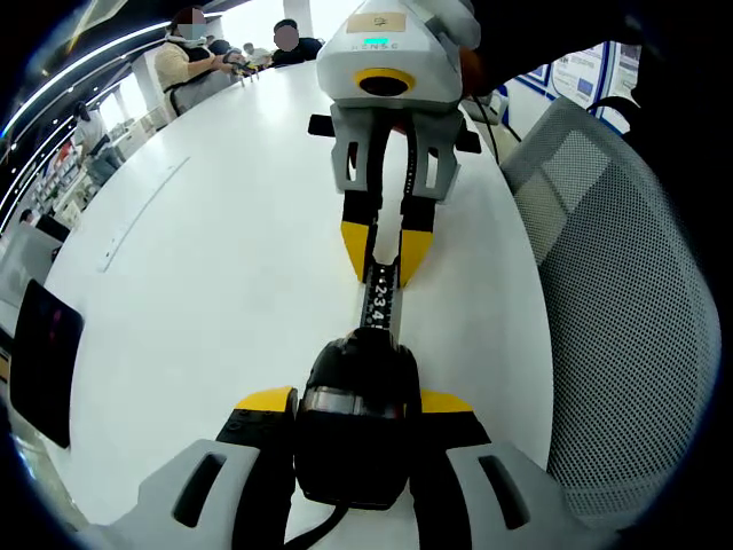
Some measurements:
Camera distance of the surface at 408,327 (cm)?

17.4 centimetres.

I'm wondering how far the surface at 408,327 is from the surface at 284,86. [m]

0.917 metres.

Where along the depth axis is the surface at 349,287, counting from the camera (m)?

0.194 metres.

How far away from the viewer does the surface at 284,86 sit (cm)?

63.3 centimetres.

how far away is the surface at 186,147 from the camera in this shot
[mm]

415 millimetres.

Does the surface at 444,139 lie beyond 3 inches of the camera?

Yep.

